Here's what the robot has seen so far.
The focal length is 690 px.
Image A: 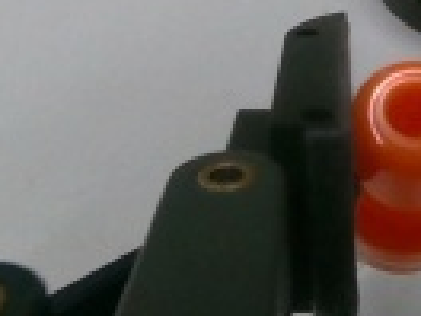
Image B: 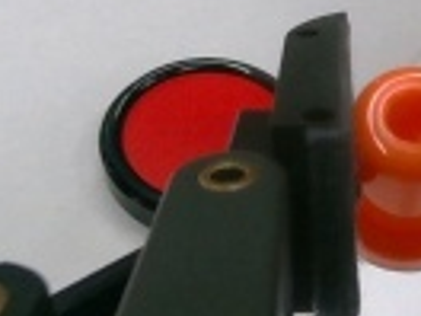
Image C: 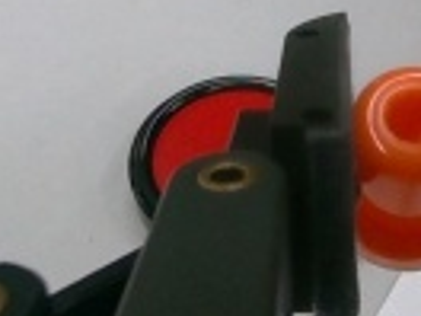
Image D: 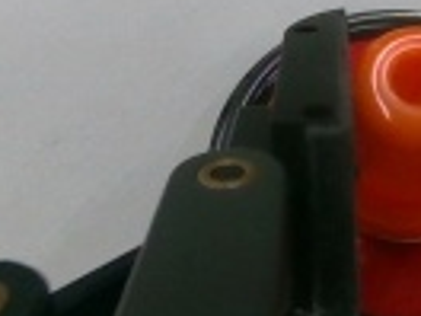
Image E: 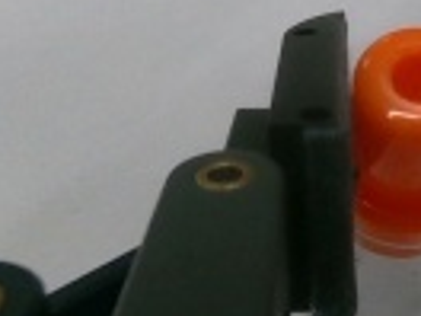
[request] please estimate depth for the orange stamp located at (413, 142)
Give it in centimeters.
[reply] about 9.6 cm
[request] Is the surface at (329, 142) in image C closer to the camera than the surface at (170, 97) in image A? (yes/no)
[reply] yes
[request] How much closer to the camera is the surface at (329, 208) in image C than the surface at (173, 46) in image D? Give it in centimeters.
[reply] 6.9 cm
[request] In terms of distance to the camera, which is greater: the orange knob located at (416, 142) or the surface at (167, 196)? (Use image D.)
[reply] the orange knob located at (416, 142)
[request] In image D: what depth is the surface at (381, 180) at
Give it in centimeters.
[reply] about 9.9 cm
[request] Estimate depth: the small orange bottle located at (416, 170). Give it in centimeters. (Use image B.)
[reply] about 9.7 cm
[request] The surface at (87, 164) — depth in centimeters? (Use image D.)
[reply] about 13.9 cm
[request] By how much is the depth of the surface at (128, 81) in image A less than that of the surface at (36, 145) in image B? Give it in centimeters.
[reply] 5.8 cm
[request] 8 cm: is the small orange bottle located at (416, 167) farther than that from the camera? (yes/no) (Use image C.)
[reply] yes
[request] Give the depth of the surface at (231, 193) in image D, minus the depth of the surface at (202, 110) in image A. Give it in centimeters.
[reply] -10.7 cm
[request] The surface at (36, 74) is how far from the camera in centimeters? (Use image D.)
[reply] about 15.1 cm
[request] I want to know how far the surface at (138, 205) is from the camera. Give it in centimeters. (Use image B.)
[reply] about 21.6 cm
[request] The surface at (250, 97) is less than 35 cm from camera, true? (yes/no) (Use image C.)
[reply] yes
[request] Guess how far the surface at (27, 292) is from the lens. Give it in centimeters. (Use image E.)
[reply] about 6.6 cm
